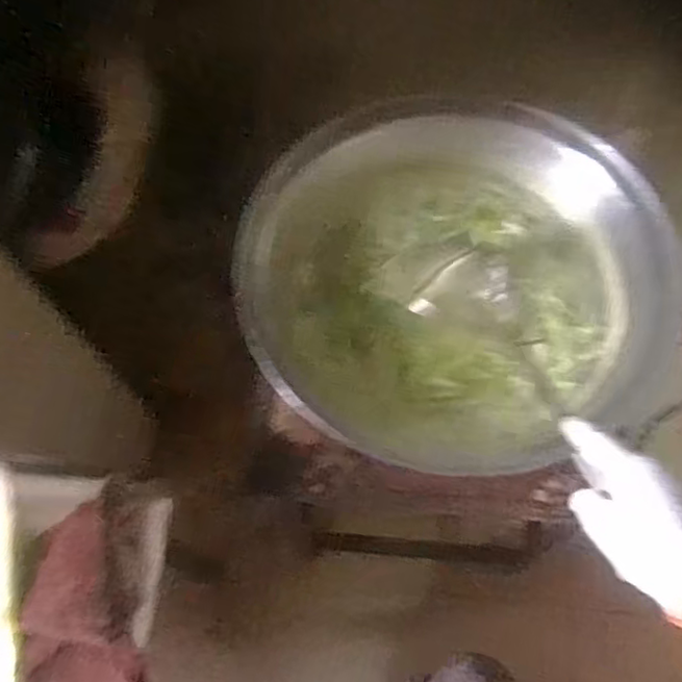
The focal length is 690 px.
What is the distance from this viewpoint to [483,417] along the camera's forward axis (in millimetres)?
720

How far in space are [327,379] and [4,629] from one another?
38.4 cm

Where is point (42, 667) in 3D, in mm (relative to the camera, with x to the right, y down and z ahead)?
(-271, 302, 635)

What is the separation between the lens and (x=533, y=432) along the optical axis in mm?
713

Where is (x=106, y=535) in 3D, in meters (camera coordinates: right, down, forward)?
(-0.226, 0.193, 0.682)

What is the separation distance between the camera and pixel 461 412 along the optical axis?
0.720 meters

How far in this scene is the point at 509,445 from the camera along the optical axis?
2.348 ft

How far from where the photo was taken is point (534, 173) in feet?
2.652

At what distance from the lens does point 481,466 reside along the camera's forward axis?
2.349 ft

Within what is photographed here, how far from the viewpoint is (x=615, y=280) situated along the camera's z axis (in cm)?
73.1

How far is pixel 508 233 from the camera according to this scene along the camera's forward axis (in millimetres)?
794

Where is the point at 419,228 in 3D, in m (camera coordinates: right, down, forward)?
(0.094, -0.128, 0.794)

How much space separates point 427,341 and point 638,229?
25.0 cm

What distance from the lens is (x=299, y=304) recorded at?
0.772 meters

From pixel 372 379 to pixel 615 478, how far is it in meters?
0.312

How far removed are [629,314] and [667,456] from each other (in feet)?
2.868

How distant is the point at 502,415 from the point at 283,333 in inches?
9.94
